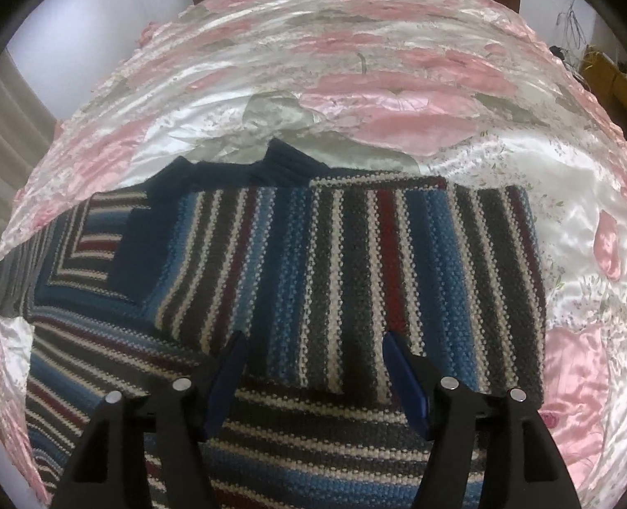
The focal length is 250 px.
The distance between the lens and the spot at pixel (306,318) is 15.8 cm.
In this image, the depth of the striped knit sweater at (356,276) is roughly 16.6 cm.
In camera coordinates, the spot at pixel (257,184) has a depth of 21.4 cm.
The camera sees the spot at pixel (304,365) at a depth of 14.3 cm.
Seen from the camera, the spot at pixel (423,141) lies at a depth of 21.8 cm.
Relative to the camera, the spot at pixel (283,325) sits at a depth of 15.7 cm.
